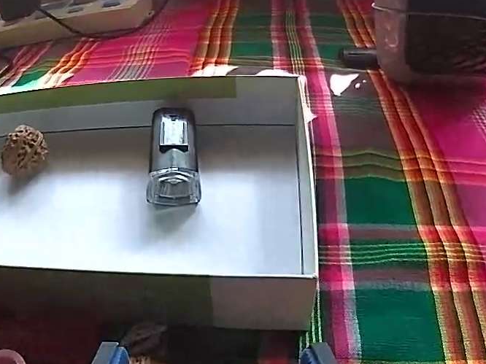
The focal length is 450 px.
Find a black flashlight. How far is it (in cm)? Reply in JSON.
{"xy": [174, 155], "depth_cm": 22.4}
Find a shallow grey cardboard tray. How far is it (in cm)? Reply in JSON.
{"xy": [97, 279], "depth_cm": 16.1}
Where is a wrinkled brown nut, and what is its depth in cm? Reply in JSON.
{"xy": [24, 149], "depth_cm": 24.2}
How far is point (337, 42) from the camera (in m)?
0.366
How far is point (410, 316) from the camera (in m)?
0.174
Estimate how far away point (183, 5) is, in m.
0.462
